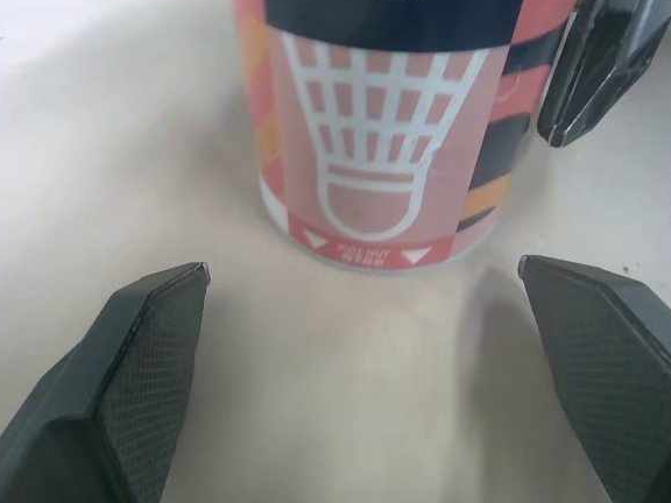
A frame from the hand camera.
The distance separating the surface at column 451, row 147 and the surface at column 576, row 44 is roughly 4.1 centimetres.
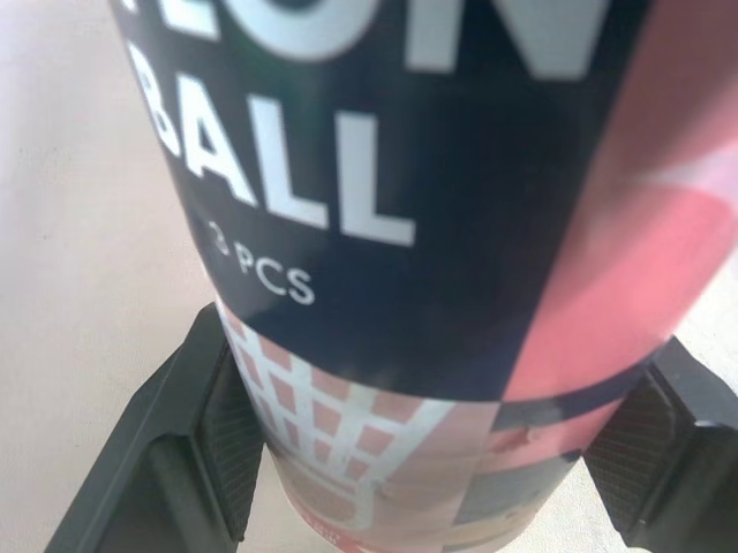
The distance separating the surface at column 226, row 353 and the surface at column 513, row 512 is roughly 4.8 centimetres.
